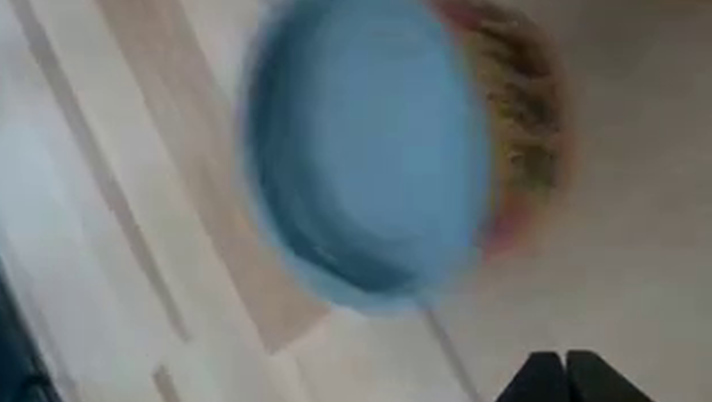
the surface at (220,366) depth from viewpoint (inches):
12.9
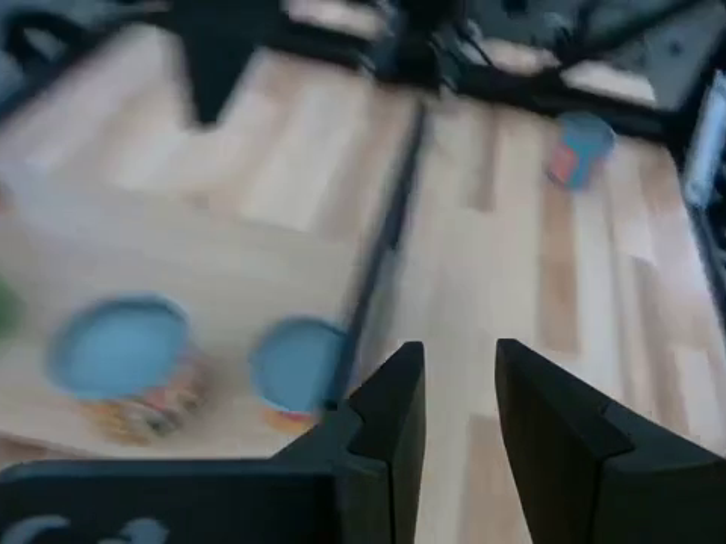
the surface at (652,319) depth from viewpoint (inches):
16.9
